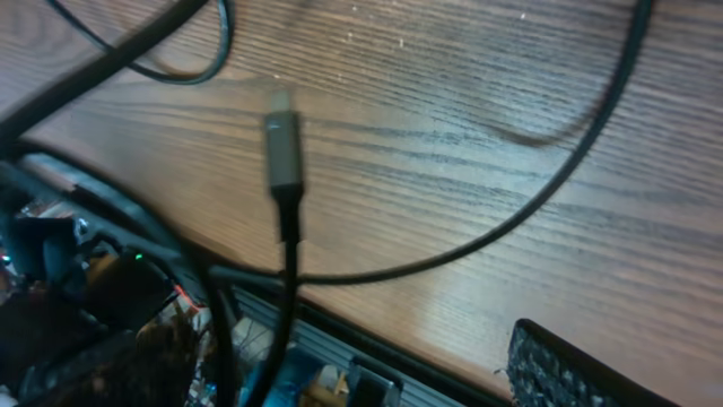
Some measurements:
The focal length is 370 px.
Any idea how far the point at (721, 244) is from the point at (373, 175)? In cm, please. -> About 13.9 cm.
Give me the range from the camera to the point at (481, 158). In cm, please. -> About 15.3 cm.
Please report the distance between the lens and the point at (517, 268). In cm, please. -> About 18.3 cm.
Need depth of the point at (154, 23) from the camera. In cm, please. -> About 19.5 cm.
